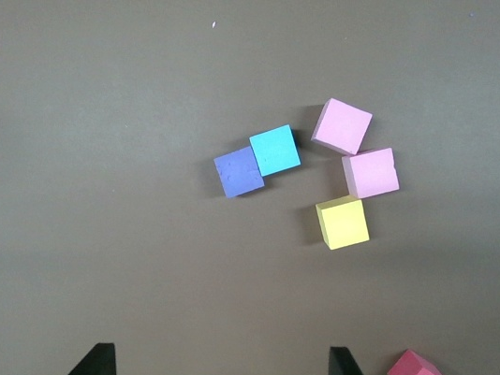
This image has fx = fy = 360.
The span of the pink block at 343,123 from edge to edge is 68 millimetres.
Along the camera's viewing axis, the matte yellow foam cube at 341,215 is 537 millimetres out.
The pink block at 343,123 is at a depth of 512 millimetres.
